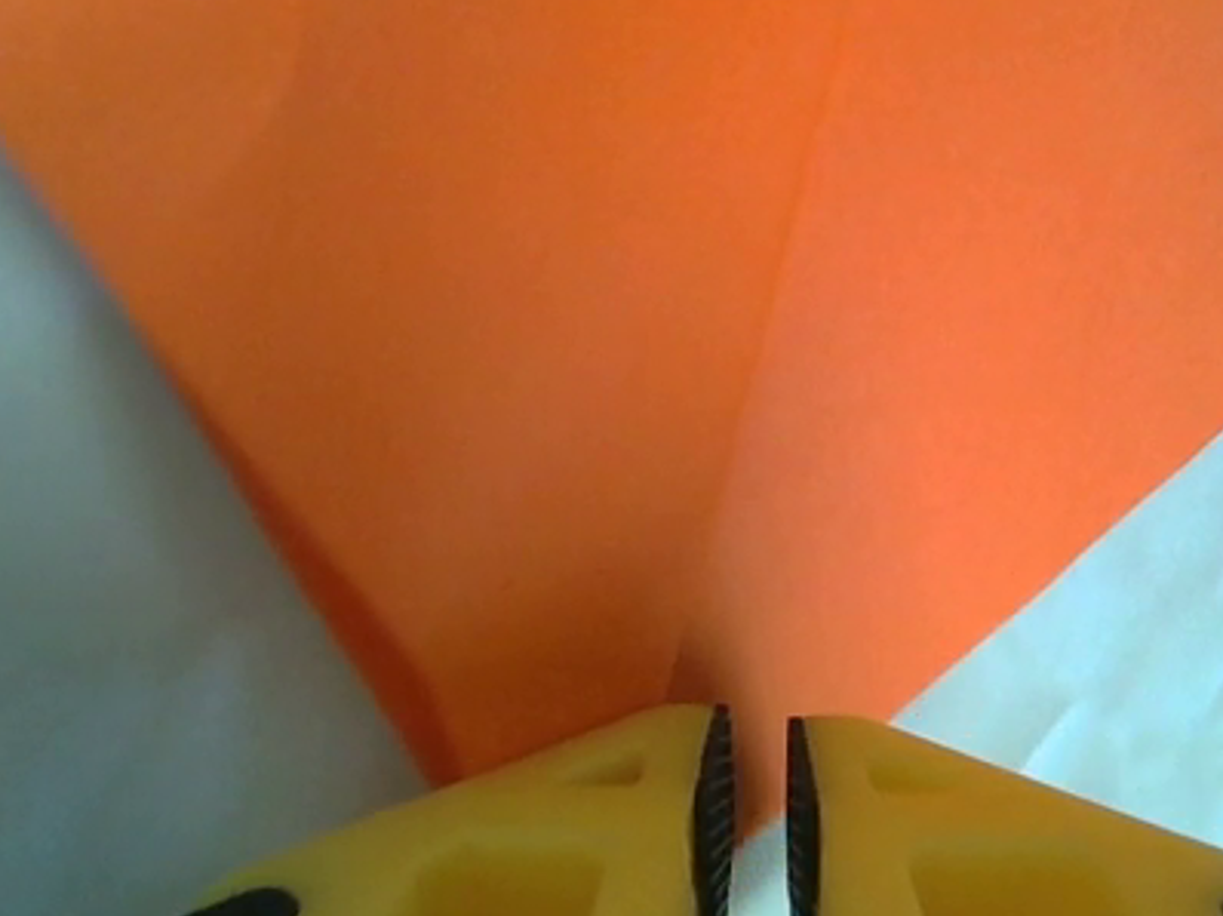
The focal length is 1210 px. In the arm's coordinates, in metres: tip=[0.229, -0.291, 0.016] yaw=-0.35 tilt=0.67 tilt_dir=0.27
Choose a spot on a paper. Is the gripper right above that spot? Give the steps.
Paper: at (708, 195)
Spot straight below the gripper: (736, 756)
Gap right in the picture ~ -0.003 m
Gap up in the picture ~ 0.045 m
Picture right, in the arm's axes = (cos(yaw), sin(yaw)) = (cos(-0.35), sin(-0.35)) = (0.939, -0.343)
Picture up, in the arm's axes = (-sin(yaw), cos(yaw)) = (0.343, 0.939)
Move = gap right * picture right + gap up * picture up = -0.003 * (0.939, -0.343) + 0.045 * (0.343, 0.939) = (0.013, 0.043) m
Target = tip + move = (0.229, -0.291) + (0.013, 0.043) = (0.242, -0.248) m
Distance to move = sqrt(0.013**2 + 0.043**2) = 0.045 m
Lined up (within 0.02 m)? 0.045 >= 0.02, so no
